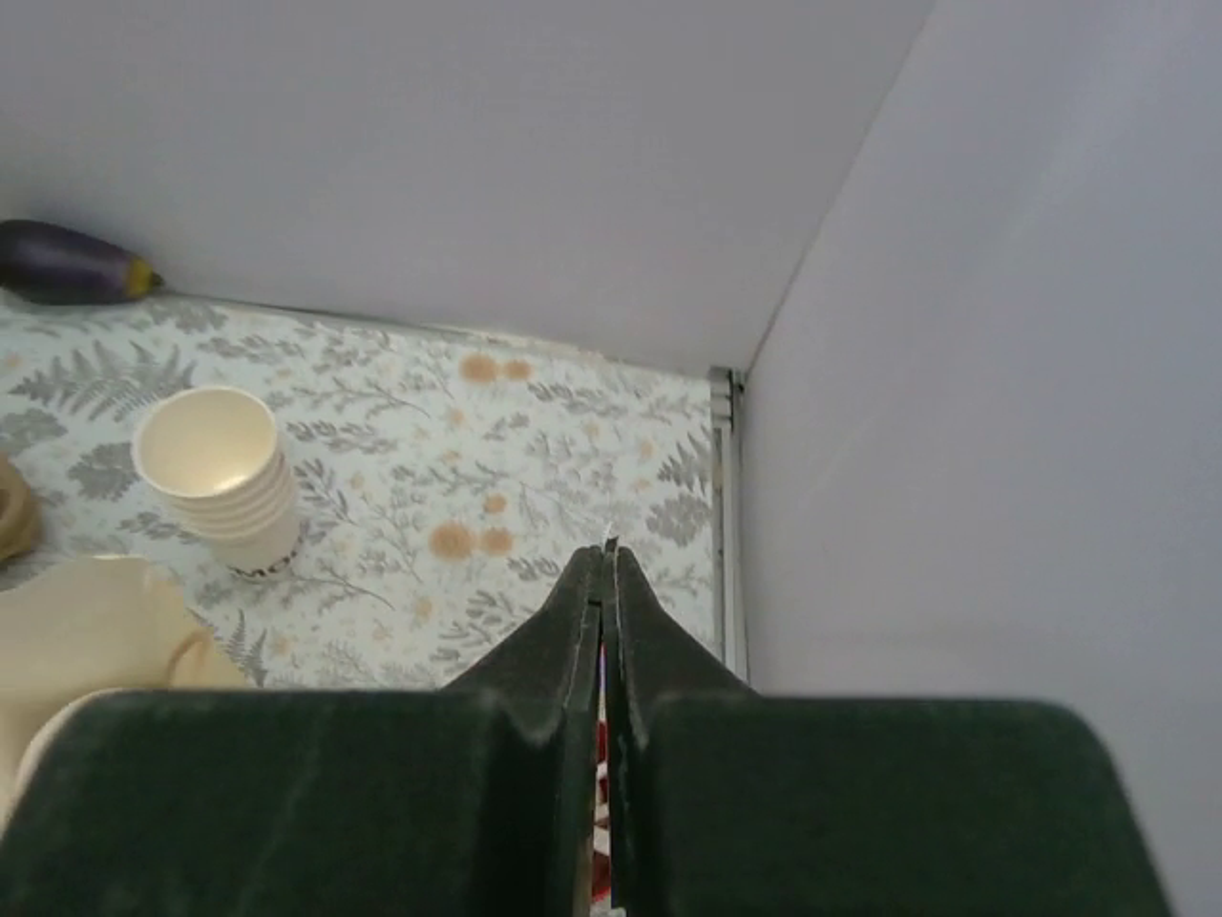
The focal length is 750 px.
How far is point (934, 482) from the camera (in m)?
0.442
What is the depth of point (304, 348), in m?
0.769
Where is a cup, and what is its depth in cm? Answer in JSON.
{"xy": [205, 447], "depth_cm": 53.7}
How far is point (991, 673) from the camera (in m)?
0.367
